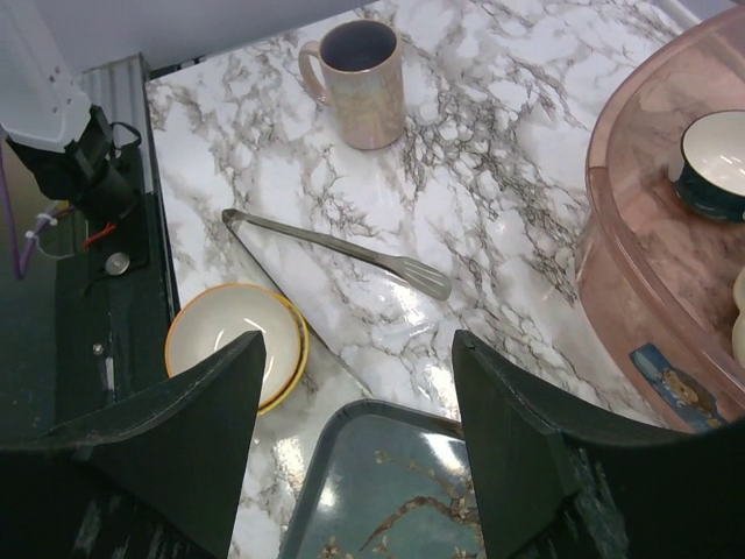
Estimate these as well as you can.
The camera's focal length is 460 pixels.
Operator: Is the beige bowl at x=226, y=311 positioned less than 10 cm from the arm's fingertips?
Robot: Nope
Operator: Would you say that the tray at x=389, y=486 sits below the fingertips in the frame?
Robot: Yep
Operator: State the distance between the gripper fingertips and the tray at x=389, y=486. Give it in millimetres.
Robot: 282 mm
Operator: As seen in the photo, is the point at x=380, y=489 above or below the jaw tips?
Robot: Below
